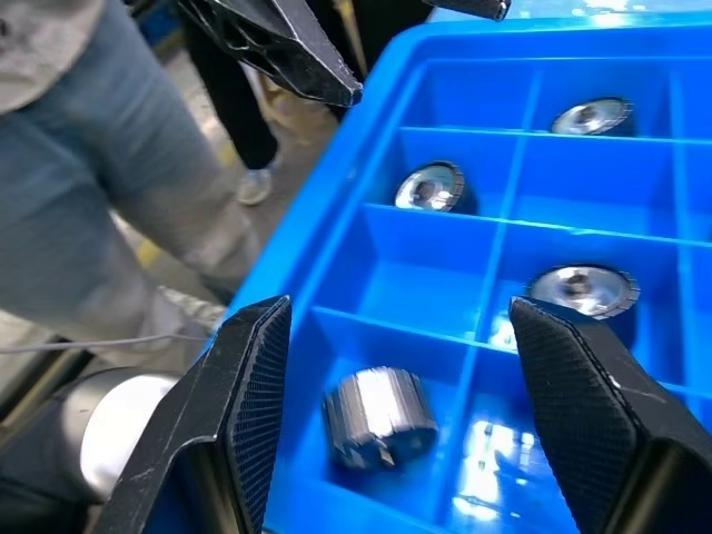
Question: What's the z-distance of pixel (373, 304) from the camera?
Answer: About 18.1 centimeters

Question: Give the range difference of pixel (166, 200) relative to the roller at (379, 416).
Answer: About 46.9 centimeters

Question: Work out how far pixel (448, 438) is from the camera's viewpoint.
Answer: About 11.9 centimeters

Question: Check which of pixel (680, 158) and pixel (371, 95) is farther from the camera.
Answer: Pixel (371, 95)

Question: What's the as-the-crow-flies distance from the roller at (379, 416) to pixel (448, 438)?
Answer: About 2.3 centimeters

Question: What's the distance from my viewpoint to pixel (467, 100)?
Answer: About 21.3 centimeters

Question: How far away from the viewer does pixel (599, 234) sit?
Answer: About 13.9 centimeters

